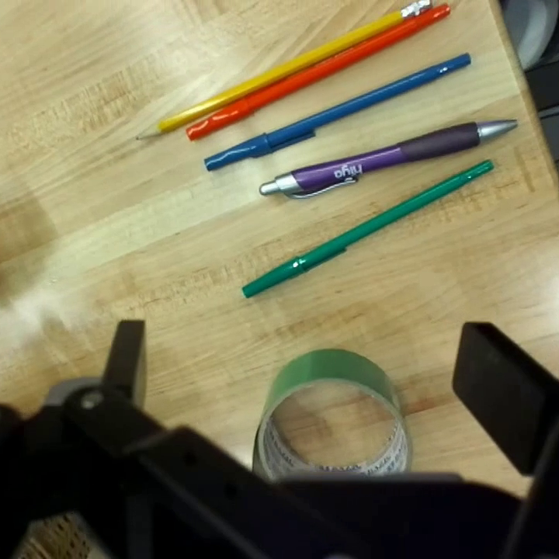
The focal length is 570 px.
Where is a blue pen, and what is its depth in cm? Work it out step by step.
Position in the image: (338, 113)
Edge pixels: (206, 167), (470, 62)
Apparent span = √((470 − 206)² + (167 − 62)²) = 284 px
Actual span ≈ 15.0 cm
Depth = focal length × actual span / apparent span = 570 × 15.0 / 284 = 30.1 cm
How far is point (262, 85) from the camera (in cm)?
32.3
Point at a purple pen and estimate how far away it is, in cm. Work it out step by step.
Position in the image: (388, 157)
Edge pixels: (262, 194), (515, 124)
Apparent span = √((515 − 262)² + (194 − 124)²) = 263 px
Actual span ≈ 13.6 cm
Depth = focal length × actual span / apparent span = 570 × 13.6 / 263 = 29.5 cm
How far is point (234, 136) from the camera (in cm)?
33.8
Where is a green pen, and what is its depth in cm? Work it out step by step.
Position in the image: (369, 227)
Edge pixels: (243, 294), (493, 164)
Apparent span = √((493 − 243)² + (294 − 164)²) = 282 px
Actual span ≈ 15.4 cm
Depth = focal length × actual span / apparent span = 570 × 15.4 / 282 = 31.1 cm
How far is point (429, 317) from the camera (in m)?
0.334
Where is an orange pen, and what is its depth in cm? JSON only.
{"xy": [317, 71], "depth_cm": 31.5}
